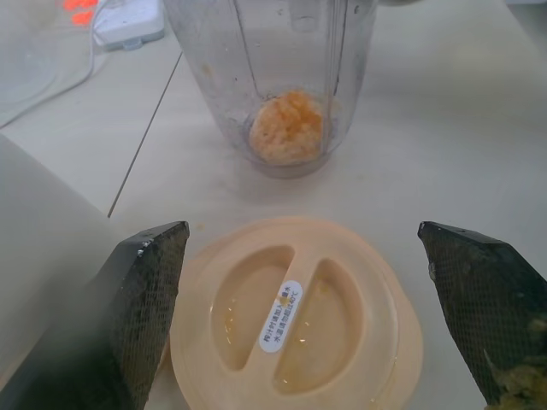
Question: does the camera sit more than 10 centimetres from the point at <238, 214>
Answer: Yes

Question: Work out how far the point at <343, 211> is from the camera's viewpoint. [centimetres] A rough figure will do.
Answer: Approximately 23 centimetres

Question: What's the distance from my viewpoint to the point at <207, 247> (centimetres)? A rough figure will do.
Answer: Approximately 21 centimetres

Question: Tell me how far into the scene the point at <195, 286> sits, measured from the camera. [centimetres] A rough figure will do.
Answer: Approximately 19 centimetres

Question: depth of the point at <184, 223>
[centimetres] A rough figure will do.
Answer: Approximately 10 centimetres

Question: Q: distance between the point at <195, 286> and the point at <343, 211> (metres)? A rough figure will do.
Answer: Approximately 0.11 metres

